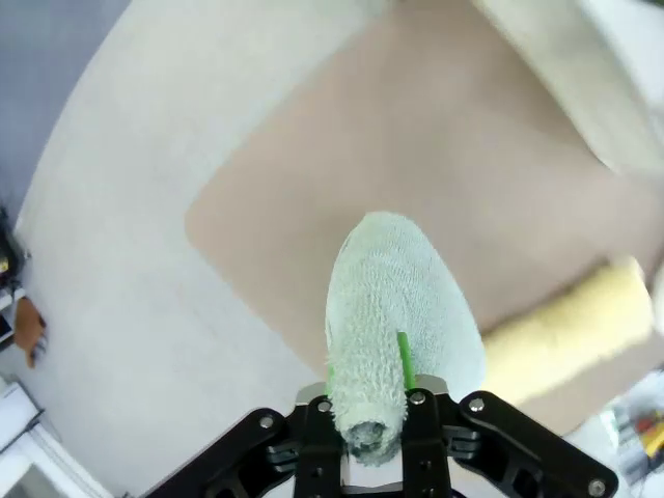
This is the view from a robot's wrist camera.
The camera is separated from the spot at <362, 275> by 17.0 cm.
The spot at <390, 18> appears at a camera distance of 31.1 cm.
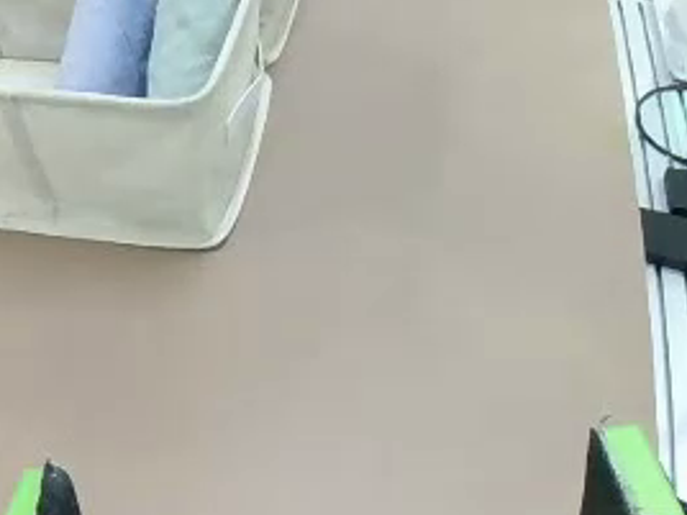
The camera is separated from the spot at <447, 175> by 75.4 cm.
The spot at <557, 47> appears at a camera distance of 87.5 cm.
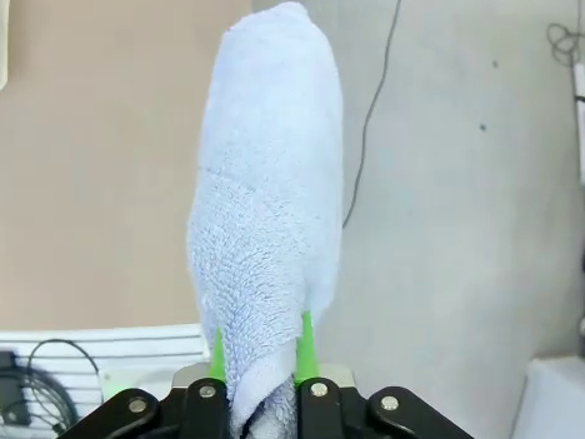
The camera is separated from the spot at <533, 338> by 161.2 cm.
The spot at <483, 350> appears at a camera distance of 159.9 cm.
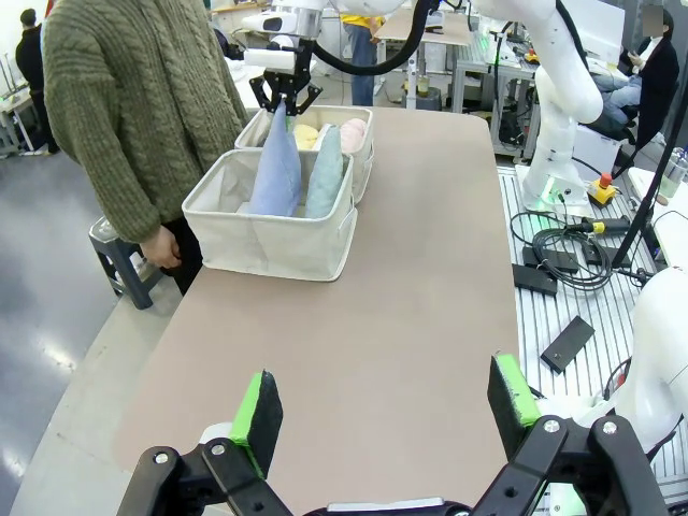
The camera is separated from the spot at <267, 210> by 67.2 cm.
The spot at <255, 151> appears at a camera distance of 77.9 cm.
